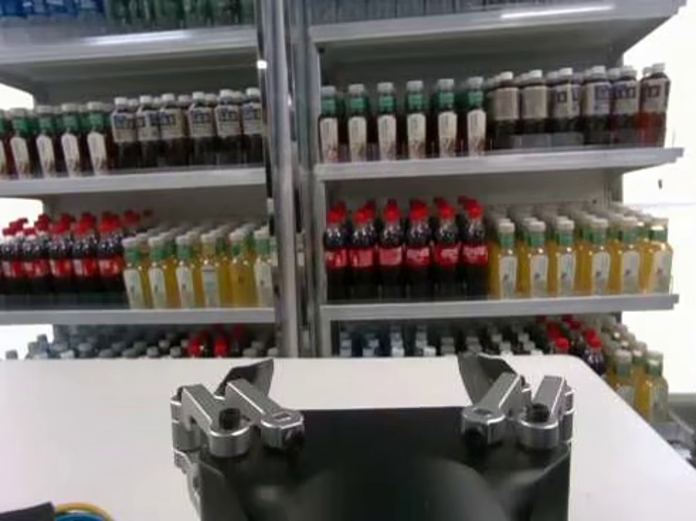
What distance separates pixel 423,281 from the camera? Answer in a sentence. From the lens, pixel 423,281 is about 1190 mm away.
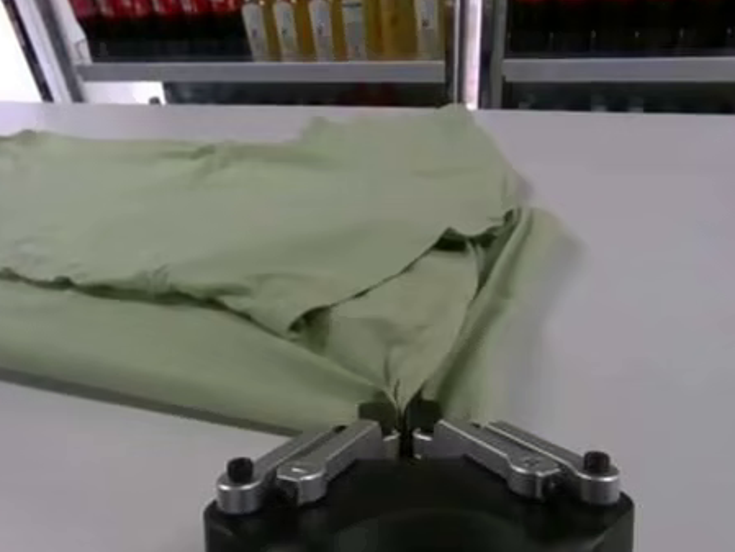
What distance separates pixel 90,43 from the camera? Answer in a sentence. From the lens, pixel 90,43 is about 1290 mm away.
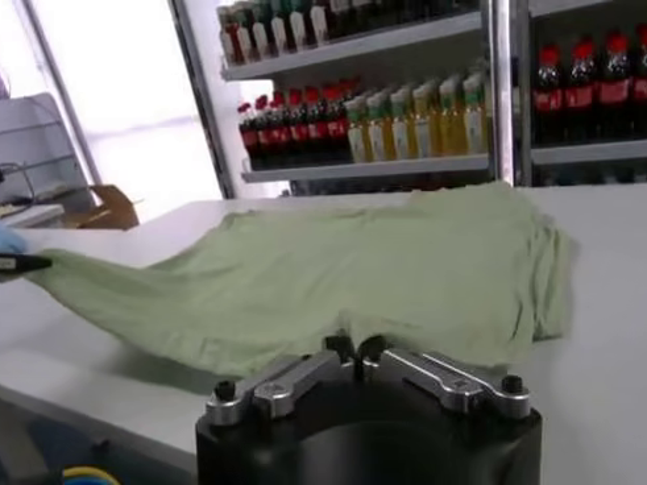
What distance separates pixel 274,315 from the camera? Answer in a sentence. From the lens, pixel 274,315 is about 472 mm away.
